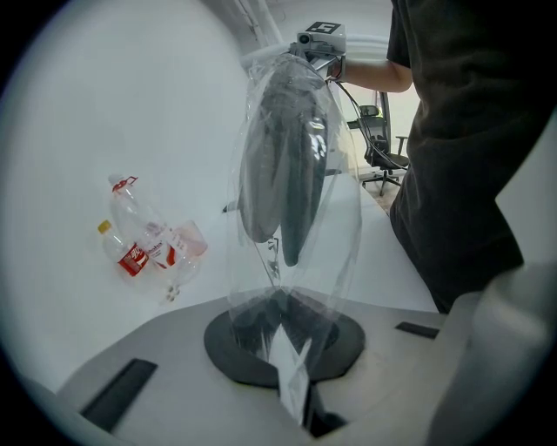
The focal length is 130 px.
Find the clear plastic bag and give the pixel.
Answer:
[344, 234]

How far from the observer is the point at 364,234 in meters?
0.266

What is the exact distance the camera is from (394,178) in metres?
1.524

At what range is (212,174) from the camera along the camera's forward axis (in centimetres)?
52.9

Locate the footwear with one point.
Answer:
(279, 165)

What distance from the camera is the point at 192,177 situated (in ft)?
1.368

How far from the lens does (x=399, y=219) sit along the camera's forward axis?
0.208m

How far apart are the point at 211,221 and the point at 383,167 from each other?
81.30 inches

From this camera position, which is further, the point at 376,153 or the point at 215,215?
the point at 376,153

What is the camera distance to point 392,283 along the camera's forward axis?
0.168m

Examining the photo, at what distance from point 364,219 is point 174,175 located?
0.571 metres

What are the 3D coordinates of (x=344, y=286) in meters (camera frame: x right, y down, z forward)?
(0.101, 0.097, 0.179)

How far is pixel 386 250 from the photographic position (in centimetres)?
21.6

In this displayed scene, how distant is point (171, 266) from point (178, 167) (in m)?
0.318

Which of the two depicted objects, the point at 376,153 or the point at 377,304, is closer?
the point at 377,304

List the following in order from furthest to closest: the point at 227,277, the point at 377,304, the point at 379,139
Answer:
the point at 379,139 → the point at 227,277 → the point at 377,304

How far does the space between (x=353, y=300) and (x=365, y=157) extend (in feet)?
7.133

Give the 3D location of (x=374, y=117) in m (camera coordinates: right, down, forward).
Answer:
(1.552, -1.722, 1.489)

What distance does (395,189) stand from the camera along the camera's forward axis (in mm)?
1528
